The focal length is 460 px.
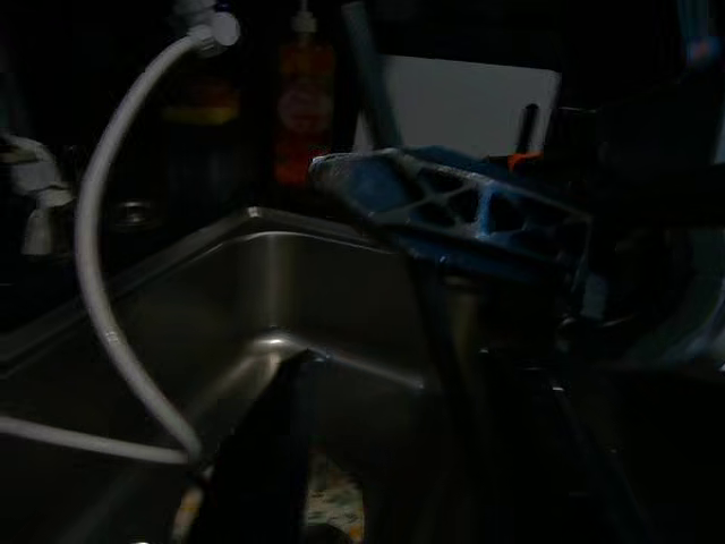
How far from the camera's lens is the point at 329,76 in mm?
616

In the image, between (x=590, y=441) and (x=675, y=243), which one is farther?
(x=675, y=243)

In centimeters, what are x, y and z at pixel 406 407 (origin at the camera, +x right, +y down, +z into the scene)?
(5.2, 17.2, 59.2)

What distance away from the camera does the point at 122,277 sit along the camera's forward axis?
1.490ft

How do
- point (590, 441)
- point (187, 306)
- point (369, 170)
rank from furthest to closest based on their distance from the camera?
1. point (187, 306)
2. point (369, 170)
3. point (590, 441)

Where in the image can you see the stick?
[436,341]

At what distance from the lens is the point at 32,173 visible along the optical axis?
1.266ft

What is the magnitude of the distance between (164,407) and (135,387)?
25 millimetres

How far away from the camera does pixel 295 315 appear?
631 mm

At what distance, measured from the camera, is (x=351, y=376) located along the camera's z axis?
623mm

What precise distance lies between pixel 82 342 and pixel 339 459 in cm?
29.1

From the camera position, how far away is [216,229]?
1.871ft

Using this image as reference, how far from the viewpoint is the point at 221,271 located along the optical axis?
0.56 metres

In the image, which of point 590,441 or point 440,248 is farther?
point 440,248

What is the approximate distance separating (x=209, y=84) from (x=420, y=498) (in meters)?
0.53

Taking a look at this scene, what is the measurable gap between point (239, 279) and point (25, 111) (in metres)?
0.28

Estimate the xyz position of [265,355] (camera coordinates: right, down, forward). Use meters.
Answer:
(-0.135, 0.110, 0.620)

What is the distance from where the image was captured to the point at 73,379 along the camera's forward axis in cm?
40.2
